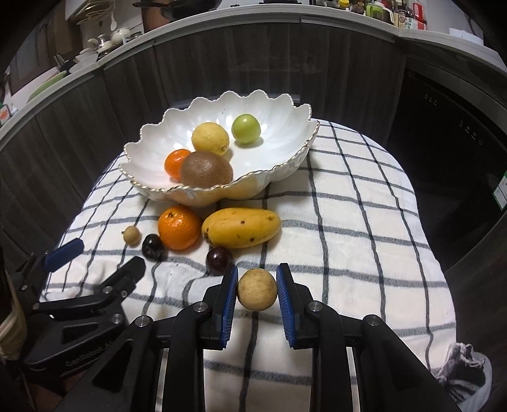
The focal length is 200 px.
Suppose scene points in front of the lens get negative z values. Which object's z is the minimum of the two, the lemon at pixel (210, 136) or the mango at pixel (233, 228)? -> the lemon
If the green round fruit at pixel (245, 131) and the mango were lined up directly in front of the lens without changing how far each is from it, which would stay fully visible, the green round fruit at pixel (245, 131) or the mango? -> the mango
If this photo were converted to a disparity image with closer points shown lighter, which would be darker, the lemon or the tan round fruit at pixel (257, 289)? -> the lemon
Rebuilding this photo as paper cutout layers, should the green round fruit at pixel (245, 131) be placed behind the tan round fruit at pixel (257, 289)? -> yes
